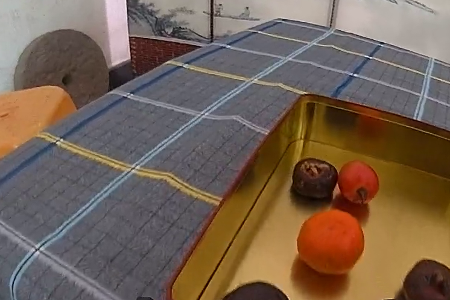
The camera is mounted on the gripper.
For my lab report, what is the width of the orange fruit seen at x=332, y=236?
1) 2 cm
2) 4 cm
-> 2)
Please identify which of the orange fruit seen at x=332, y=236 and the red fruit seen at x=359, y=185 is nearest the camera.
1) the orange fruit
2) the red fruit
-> 1)
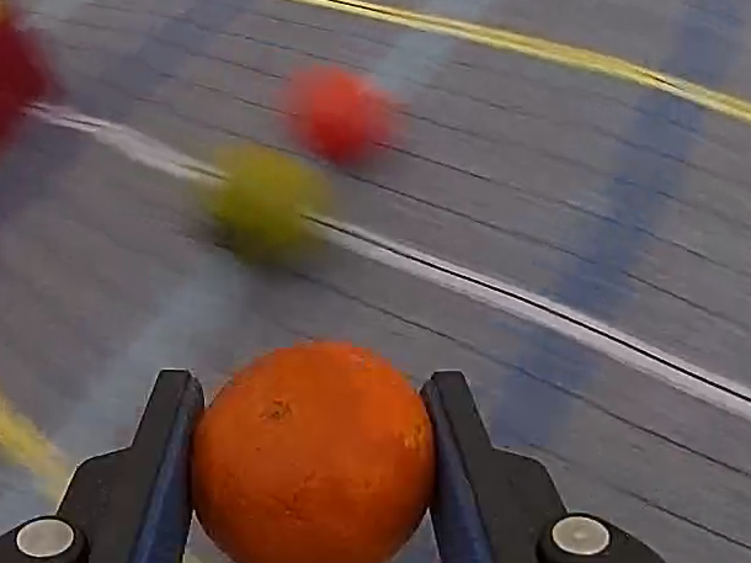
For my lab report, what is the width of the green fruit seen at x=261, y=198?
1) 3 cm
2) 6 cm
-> 1)
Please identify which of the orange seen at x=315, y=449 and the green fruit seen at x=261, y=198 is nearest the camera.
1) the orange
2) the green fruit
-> 1)
